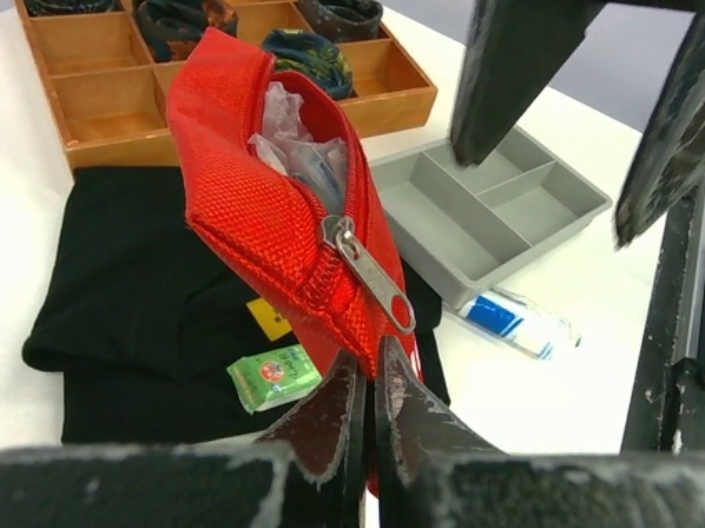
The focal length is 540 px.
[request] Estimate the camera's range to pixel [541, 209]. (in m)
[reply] 0.532 meters
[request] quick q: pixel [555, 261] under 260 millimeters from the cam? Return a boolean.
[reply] False
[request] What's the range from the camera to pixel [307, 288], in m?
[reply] 0.113 meters
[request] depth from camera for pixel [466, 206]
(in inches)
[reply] 18.3 inches
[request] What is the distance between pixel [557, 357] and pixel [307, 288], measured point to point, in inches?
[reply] 14.8 inches
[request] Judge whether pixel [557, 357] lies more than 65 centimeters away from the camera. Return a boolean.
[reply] False
